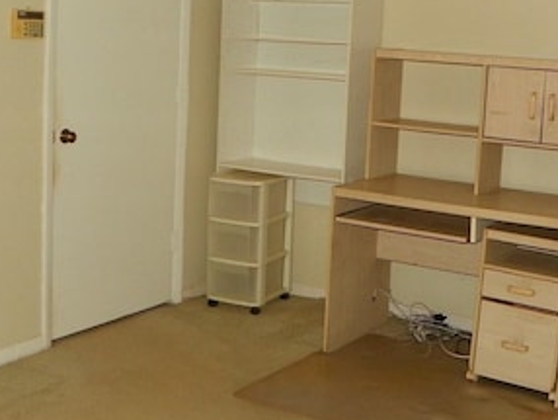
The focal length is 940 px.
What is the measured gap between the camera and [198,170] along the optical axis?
200 inches

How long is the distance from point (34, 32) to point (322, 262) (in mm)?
2037

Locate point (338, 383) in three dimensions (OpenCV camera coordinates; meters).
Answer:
(0.26, 0.74, 4.08)

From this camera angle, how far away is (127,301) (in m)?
4.80

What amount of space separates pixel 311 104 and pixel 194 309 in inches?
49.6

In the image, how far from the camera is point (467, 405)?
3905mm

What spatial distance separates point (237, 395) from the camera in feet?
12.9

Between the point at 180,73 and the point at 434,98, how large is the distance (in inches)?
51.9

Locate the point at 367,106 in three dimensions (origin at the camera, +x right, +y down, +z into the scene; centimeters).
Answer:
(46, -53, 476)

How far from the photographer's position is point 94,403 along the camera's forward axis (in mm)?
3810

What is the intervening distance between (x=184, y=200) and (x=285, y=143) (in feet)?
2.18

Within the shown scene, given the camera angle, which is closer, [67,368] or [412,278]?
[67,368]

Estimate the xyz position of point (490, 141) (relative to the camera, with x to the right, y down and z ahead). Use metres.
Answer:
(0.97, -0.31, 4.22)

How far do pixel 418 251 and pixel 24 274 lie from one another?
187cm

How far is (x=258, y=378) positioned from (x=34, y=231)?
3.85 ft

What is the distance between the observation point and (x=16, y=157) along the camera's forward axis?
4.05 meters

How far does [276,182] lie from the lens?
4.99 metres

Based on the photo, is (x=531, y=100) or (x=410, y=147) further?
(x=410, y=147)

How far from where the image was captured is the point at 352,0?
15.0ft

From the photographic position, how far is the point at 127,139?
15.1 feet

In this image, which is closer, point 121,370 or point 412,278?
point 121,370
